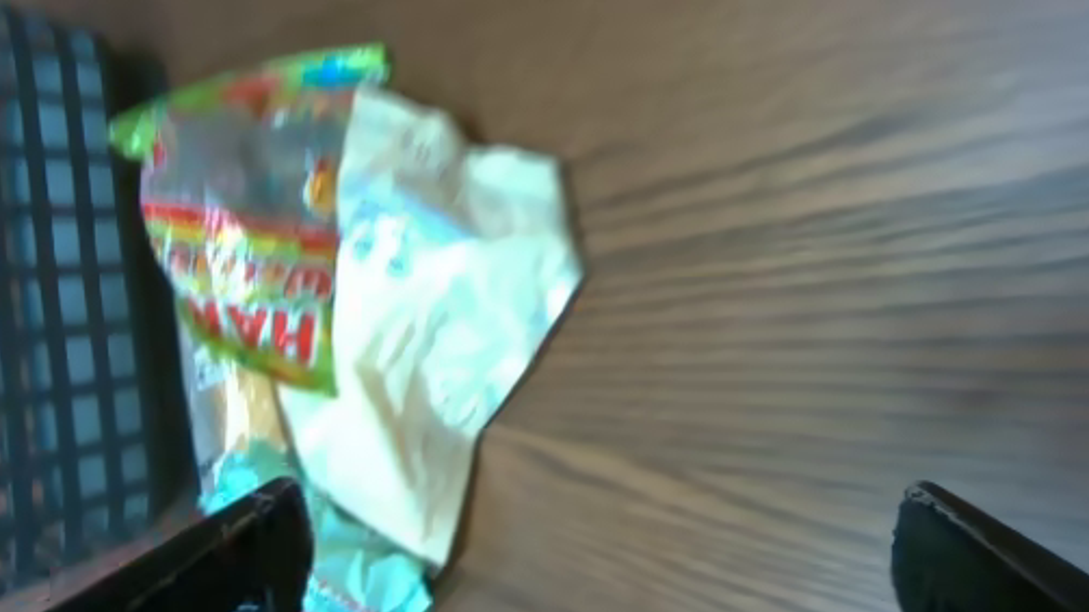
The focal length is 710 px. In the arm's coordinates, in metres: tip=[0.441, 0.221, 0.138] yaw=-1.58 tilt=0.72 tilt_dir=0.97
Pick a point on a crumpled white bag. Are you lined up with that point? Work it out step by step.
Crumpled white bag: pixel (442, 327)
Spot straight below the gripper: (881, 356)
Offset right in the image ≈ -0.157 m
Offset up in the image ≈ -0.001 m
Image right, in the arm's axes = (cos(yaw), sin(yaw)) = (cos(-1.58), sin(-1.58)) = (-0.009, -1.000)
Image up, in the arm's axes = (-sin(yaw), cos(yaw)) = (1.000, -0.009)
Move = offset right × image right + offset up × image up = -0.157 × (-0.009, -1.000) + (-0.001) × (1.000, -0.009) = (0.000, 0.157) m
Target = tip + move = (0.441, 0.221) + (0.000, 0.157) = (0.441, 0.378) m
Length of the move = √(0.000² + 0.157²) = 0.157 m
Lined up (within 0.02 m)? 0.157 ≥ 0.02, so no
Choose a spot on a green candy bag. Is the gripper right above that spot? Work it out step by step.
Green candy bag: pixel (237, 245)
Spot straight below the gripper: (881, 356)
Offset right in the image ≈ -0.236 m
Offset up in the image ≈ 0.031 m
Image right, in the arm's axes = (cos(yaw), sin(yaw)) = (cos(-1.58), sin(-1.58)) = (-0.009, -1.000)
Image up, in the arm's axes = (-sin(yaw), cos(yaw)) = (1.000, -0.009)
Move = offset right × image right + offset up × image up = -0.236 × (-0.009, -1.000) + 0.031 × (1.000, -0.009) = (0.033, 0.236) m
Target = tip + move = (0.441, 0.221) + (0.033, 0.236) = (0.474, 0.457) m
Length of the move = √(0.033² + 0.236²) = 0.238 m
Lined up (within 0.02 m)? 0.238 ≥ 0.02, so no
